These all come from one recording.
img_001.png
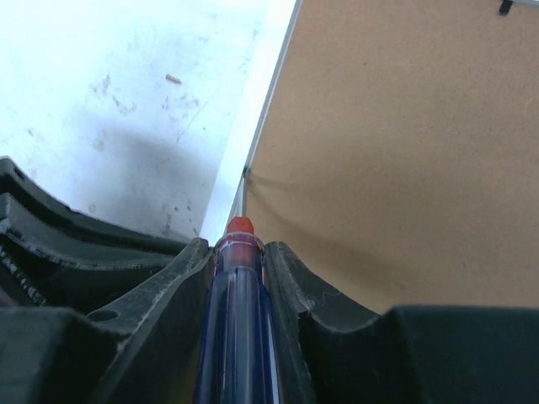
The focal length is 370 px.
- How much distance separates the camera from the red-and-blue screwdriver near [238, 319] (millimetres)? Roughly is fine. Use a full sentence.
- The camera sees the red-and-blue screwdriver near [238, 319] at a depth of 104 millimetres.
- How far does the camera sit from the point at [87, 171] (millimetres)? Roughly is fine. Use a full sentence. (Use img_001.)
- The distance between the lens and the point at [87, 171] is 255 millimetres.
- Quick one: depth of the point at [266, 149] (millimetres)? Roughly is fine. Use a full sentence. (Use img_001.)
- By my estimate, the point at [266, 149] is 223 millimetres from the camera.
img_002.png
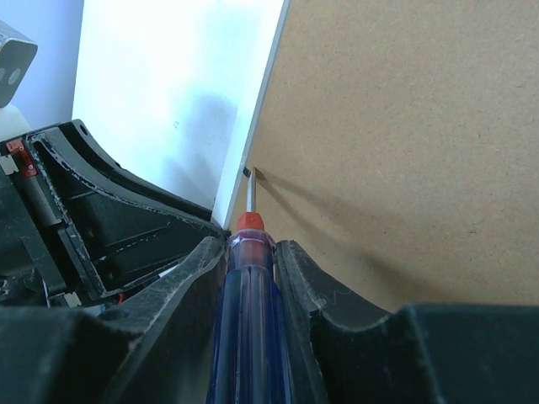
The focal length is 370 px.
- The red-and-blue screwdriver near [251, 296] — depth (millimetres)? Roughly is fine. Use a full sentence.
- Along the camera's viewing axis, the red-and-blue screwdriver near [251, 296] is 110 millimetres out.
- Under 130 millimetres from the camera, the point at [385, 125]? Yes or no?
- No.
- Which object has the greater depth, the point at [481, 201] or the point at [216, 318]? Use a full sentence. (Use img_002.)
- Between the point at [481, 201] and the point at [216, 318], the object deeper in the scene is the point at [481, 201].
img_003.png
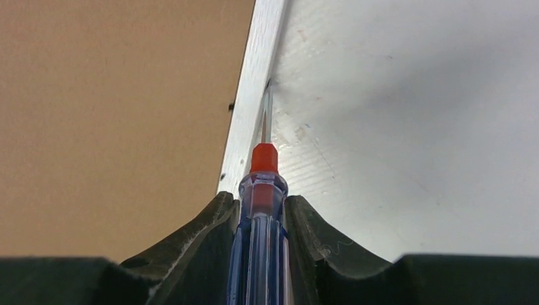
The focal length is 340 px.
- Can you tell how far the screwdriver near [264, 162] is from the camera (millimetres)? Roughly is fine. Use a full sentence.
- Seen from the camera, the screwdriver near [264, 162] lies at a depth of 144 millimetres.
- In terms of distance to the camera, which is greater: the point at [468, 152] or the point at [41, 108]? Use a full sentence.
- When the point at [468, 152] and the point at [41, 108] are compared by camera distance, the farther is the point at [41, 108].
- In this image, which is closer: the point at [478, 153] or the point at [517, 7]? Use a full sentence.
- From the camera's viewpoint, the closer of the point at [478, 153] and the point at [517, 7] is the point at [517, 7].
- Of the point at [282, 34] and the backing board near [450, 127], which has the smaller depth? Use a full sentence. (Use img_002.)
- Between the point at [282, 34] and the backing board near [450, 127], the one closer to the camera is the backing board near [450, 127].
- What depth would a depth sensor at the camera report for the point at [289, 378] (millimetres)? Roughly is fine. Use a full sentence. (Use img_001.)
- The range from the camera to the point at [289, 378] is 73 millimetres.
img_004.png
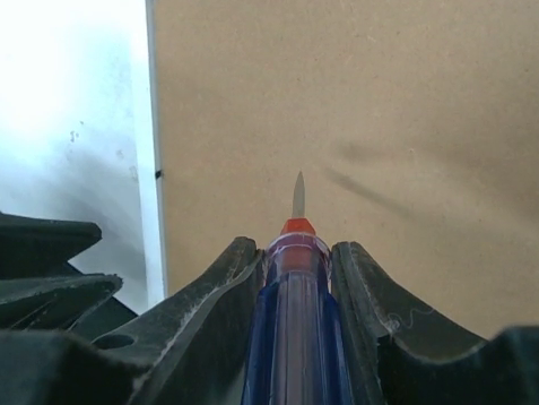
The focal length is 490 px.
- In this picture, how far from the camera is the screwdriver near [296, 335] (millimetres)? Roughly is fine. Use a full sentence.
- The photo places the screwdriver near [296, 335] at a depth of 108 millimetres.
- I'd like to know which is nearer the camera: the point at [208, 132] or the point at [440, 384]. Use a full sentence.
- Between the point at [208, 132] and the point at [440, 384], the one more in the foreground is the point at [440, 384].
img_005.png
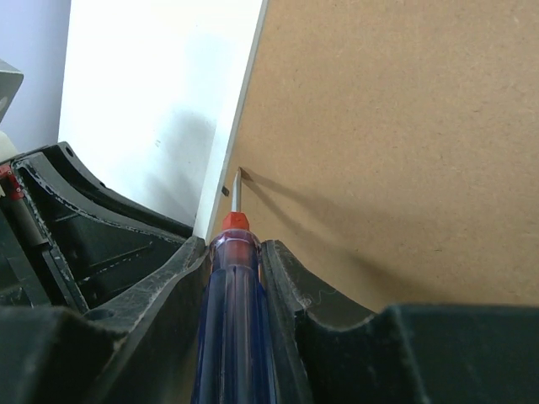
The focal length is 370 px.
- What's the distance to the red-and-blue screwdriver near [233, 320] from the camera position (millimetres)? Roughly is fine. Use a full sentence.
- From the viewpoint of this photo, the red-and-blue screwdriver near [233, 320] is 105 millimetres away.
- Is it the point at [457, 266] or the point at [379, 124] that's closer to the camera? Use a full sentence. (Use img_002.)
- Between the point at [457, 266] and the point at [379, 124], the one closer to the camera is the point at [457, 266].
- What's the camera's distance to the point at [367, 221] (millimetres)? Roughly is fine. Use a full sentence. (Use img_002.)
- The distance between the lens and the point at [367, 221] is 171 millimetres.
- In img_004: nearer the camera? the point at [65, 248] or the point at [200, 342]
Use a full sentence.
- Of the point at [65, 248] and the point at [200, 342], the camera is closer to the point at [200, 342].
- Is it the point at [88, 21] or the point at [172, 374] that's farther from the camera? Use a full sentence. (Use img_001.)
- Comparing the point at [172, 374] and the point at [88, 21], the more distant object is the point at [88, 21].
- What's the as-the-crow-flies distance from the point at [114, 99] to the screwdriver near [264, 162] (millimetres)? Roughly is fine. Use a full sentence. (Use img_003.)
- The estimated distance from the screwdriver near [264, 162] to the point at [114, 99] is 128 millimetres.
